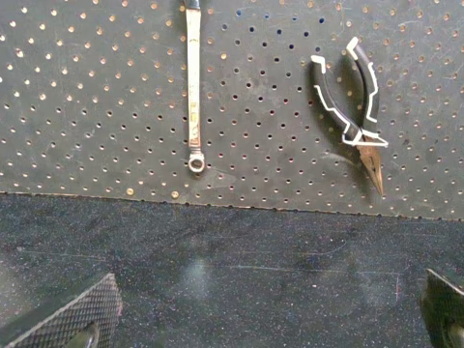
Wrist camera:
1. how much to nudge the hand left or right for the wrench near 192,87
7.8 centimeters left
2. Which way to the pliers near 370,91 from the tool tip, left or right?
right
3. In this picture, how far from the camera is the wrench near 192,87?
approx. 31.6 centimeters
